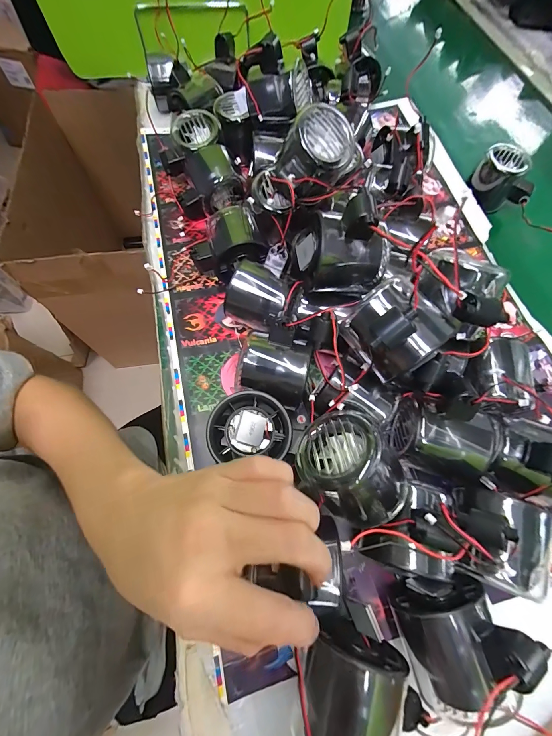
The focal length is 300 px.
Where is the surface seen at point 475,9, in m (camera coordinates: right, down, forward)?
(0.397, -0.714, 0.597)

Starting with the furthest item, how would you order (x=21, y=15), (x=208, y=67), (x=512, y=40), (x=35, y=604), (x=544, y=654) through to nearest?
(x=21, y=15)
(x=512, y=40)
(x=208, y=67)
(x=35, y=604)
(x=544, y=654)

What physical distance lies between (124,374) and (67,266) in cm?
51.8

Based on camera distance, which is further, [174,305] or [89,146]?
[89,146]

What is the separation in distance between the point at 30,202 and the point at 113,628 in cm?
165.0

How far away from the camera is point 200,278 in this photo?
31.9cm

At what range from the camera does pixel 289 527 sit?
0.128 meters

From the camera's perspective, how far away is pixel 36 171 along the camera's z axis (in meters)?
1.180

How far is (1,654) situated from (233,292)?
26.7cm

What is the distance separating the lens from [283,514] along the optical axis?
12.9cm

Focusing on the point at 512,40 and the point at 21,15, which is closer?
the point at 512,40

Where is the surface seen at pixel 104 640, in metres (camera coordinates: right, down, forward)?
(-0.136, 0.216, 0.238)

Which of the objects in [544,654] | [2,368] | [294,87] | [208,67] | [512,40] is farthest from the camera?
[512,40]

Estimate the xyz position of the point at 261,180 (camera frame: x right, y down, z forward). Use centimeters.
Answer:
(-1.5, -18.8, 30.1)

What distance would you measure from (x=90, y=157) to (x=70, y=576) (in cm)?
132.7

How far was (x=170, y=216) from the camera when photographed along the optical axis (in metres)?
0.352

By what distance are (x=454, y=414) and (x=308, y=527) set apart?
148mm

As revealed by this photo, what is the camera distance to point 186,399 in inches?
10.44

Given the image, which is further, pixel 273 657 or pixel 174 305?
pixel 174 305

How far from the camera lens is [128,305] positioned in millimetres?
755

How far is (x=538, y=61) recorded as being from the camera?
1.744 ft

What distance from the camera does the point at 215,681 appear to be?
194mm

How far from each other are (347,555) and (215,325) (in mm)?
229
